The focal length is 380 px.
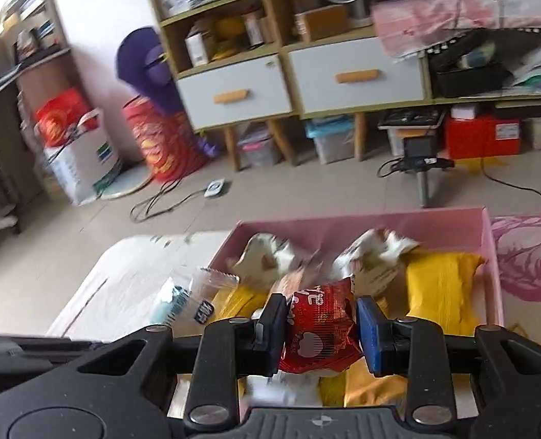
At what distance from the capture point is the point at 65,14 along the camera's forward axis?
1.47 metres

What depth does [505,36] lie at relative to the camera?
81.1 cm

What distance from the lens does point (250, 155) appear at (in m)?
1.34

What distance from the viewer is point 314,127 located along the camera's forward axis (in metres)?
1.19

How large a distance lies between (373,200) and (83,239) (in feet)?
3.62

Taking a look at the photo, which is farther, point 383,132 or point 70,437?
point 383,132

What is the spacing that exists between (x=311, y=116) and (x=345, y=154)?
18.4 centimetres

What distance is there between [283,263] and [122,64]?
1176mm

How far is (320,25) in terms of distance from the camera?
3.134 ft

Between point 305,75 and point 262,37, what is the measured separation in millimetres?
247

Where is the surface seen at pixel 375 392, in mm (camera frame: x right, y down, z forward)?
(56, 97, 192)

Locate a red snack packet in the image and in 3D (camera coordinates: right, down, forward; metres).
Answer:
(320,330), at (0.016, 0.037, 0.124)

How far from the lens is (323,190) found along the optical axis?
1114 millimetres

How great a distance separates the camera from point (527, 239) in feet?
1.00

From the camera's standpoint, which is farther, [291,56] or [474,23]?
[291,56]

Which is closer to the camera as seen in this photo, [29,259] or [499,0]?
[499,0]

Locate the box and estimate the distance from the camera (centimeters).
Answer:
(425,220), 32.1 centimeters

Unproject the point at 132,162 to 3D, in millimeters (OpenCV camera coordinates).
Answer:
(-692, -278, 1802)

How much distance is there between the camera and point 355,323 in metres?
0.12
